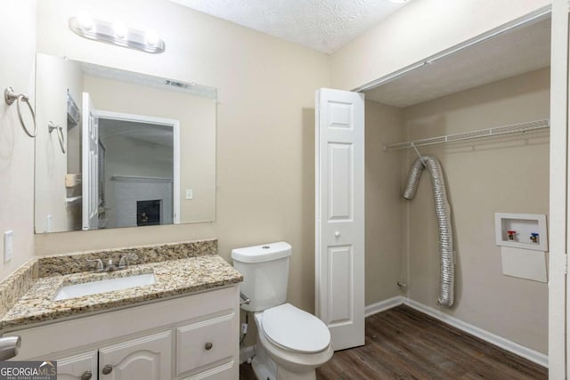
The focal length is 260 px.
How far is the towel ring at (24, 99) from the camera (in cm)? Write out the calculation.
Endpoints: (5, 88), (36, 135)
True size ~ 22.5 cm
Size in the image = sqrt((36 - 5)**2 + (135 - 88)**2) = 56 px
Depth = focal length * true size / size in the image = 260 * 22.5 / 56 = 104.5 cm
